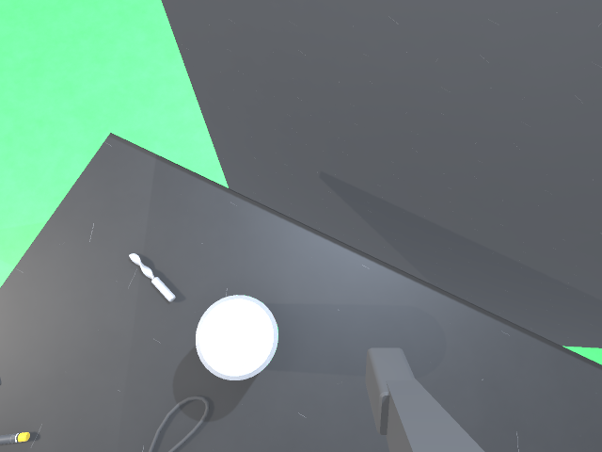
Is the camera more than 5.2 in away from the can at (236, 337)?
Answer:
yes
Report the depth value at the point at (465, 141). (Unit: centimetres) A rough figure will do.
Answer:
The depth is 48 cm.
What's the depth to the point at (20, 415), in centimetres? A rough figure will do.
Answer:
The point at (20, 415) sits about 40 cm away.
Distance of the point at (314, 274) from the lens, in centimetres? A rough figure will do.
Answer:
I'd say 46 cm.
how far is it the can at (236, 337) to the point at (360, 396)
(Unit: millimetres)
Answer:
Approximately 184 mm.
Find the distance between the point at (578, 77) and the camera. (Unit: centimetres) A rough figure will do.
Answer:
Looks like 33 cm.
